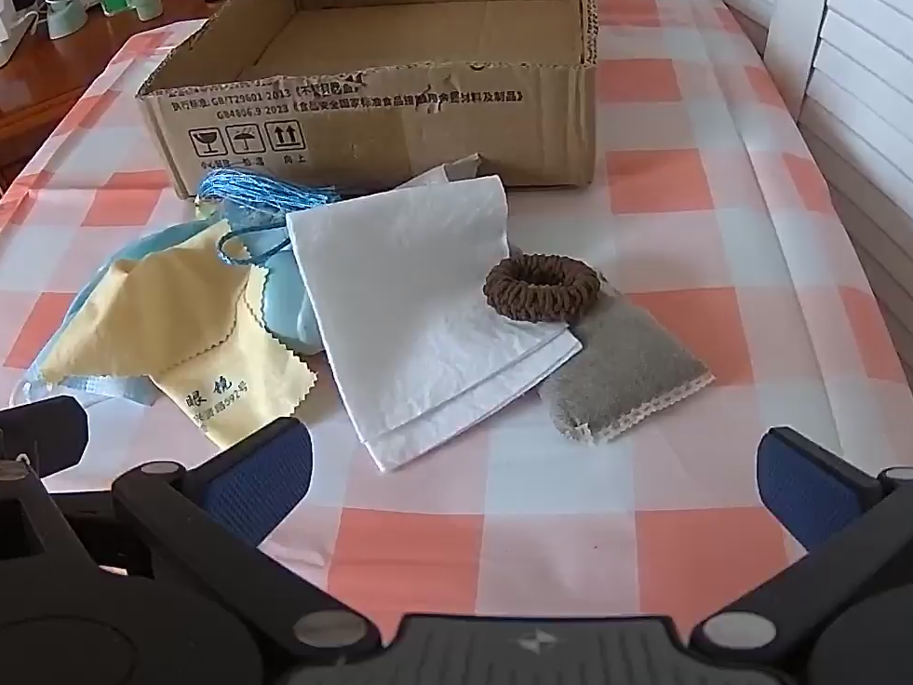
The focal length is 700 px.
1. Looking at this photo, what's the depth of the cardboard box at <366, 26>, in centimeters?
It's about 50.9 centimeters away.
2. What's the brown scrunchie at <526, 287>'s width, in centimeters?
That'd be about 4.8 centimeters.
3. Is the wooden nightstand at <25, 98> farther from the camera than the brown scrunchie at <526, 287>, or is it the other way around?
The wooden nightstand.
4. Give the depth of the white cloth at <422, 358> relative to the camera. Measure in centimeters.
It's roughly 28.1 centimeters from the lens.
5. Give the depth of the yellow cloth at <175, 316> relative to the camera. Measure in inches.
Somewhere near 11.2 inches.
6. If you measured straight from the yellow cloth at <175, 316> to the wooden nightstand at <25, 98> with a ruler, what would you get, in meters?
My estimate is 0.579 meters.
